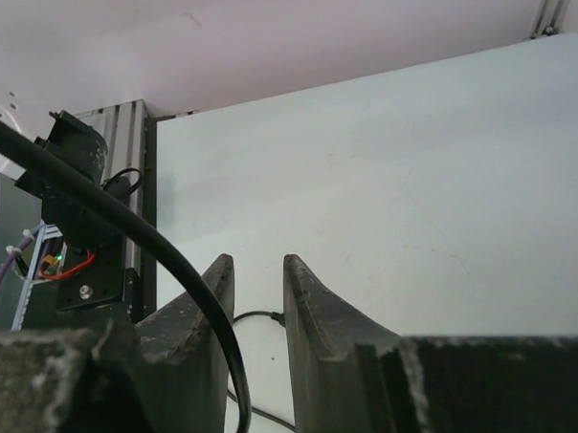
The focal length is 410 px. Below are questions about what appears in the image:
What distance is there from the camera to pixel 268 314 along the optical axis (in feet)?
1.308

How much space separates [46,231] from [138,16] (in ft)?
1.146

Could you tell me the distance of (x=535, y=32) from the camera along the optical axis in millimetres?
772

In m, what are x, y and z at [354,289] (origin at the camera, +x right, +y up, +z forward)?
(0.063, -0.071, 0.411)

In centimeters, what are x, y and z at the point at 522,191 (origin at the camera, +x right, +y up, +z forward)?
(26.0, 2.8, 47.9)

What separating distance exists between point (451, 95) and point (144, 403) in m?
0.660

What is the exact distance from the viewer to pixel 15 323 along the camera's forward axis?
0.409m

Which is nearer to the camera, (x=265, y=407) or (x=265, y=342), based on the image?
(x=265, y=407)

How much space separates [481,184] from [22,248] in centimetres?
55.4

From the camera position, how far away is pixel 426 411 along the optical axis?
0.031 meters

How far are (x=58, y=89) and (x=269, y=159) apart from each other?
39.2 centimetres

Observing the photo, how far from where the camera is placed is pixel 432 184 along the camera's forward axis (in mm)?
500

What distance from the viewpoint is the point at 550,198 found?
18.41 inches

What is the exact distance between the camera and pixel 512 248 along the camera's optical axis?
42.8cm

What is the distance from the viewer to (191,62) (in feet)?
2.214

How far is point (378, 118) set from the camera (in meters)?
0.598

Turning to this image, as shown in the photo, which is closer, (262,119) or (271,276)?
(271,276)

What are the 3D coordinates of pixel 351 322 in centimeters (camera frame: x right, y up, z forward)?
(1.3, -2.2, 8.7)

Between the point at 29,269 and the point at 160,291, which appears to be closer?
the point at 160,291

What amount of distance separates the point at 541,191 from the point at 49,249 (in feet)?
1.887

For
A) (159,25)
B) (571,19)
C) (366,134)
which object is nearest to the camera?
(366,134)

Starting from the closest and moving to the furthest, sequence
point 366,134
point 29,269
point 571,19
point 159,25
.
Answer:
1. point 29,269
2. point 366,134
3. point 159,25
4. point 571,19

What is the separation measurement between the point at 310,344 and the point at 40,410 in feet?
0.161
